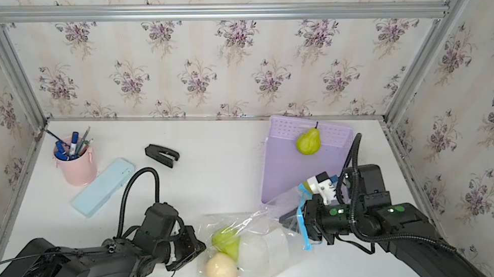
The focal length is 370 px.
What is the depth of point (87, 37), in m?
1.039
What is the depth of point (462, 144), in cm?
96.7
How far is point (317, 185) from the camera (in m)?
0.795
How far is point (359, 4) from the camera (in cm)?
98.0
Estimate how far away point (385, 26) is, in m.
1.035
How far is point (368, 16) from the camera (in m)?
1.013
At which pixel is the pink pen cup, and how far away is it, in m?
(82, 170), 1.028 m
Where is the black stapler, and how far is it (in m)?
(154, 152), 1.117 m
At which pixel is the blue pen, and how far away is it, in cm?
(75, 135), 101.7 cm
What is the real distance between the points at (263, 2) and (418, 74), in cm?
52.7
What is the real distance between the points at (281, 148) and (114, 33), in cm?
59.9
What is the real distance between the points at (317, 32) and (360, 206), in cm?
59.7
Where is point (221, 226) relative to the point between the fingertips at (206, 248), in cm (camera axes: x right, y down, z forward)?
3.7, -5.4, -0.3
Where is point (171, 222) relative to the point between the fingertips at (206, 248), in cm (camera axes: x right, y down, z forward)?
-6.9, -9.2, -15.8
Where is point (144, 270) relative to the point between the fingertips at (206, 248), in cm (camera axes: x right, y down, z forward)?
-11.6, -1.3, -21.6
